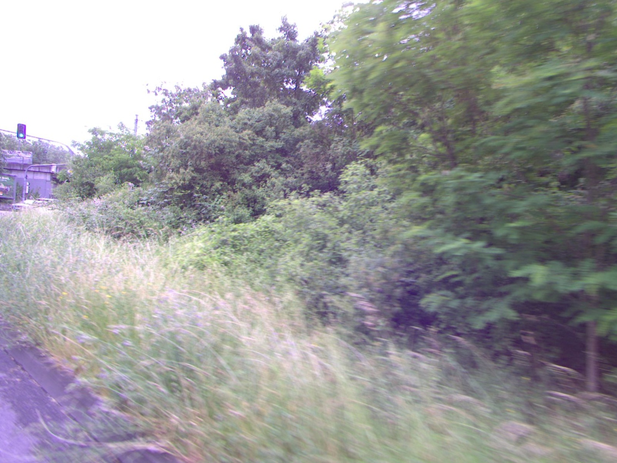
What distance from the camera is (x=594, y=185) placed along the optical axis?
10.2 ft

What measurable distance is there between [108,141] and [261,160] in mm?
18361

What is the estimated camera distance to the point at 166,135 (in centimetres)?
1418

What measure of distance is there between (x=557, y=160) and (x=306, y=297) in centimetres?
324

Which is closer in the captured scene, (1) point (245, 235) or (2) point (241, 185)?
(1) point (245, 235)

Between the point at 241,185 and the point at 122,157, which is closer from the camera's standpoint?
the point at 241,185

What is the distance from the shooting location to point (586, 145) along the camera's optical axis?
2430 mm

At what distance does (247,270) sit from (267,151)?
303 inches

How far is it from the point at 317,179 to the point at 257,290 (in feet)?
31.3

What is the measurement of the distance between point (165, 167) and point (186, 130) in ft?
4.50

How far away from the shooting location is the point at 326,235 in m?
6.01

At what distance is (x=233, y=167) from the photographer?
45.2 ft

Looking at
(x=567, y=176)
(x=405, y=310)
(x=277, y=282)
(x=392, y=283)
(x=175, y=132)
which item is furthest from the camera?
(x=175, y=132)

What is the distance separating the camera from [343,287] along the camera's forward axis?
16.4 feet

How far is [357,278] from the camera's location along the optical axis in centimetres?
408

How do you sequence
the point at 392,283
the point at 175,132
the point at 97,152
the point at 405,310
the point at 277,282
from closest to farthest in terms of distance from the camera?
the point at 392,283 → the point at 277,282 → the point at 405,310 → the point at 175,132 → the point at 97,152

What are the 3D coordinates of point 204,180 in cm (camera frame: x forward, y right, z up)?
(1283, -338, 161)

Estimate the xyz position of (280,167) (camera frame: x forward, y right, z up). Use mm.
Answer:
(15075, -1065, 2401)

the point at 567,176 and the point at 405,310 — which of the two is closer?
the point at 567,176

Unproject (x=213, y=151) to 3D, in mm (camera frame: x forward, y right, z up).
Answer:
(11943, -2877, 2354)

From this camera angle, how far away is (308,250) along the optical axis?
19.6 feet

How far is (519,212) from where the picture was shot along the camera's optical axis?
2773 millimetres

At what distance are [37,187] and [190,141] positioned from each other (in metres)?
52.8
